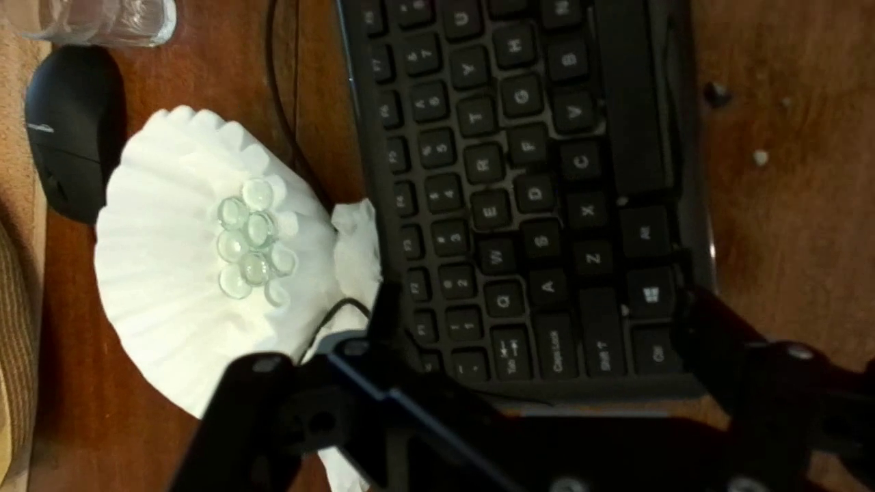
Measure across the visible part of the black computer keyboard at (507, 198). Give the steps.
True size ≈ 12.7 cm
Opposite edges: (378, 211), (701, 179)
Size in the image = √((701 - 378)² + (211 - 179)²) = 325 px
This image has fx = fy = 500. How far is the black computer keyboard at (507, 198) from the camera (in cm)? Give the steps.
Distance = focal length × true size / size in the image = 500 × 12.7 / 325 = 19.5 cm
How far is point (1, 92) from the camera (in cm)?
32.9
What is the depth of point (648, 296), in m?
0.190
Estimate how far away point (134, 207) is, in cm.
23.9
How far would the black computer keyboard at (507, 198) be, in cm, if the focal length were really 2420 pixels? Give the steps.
Distance = focal length × true size / size in the image = 2420 × 12.7 / 325 = 94.6 cm
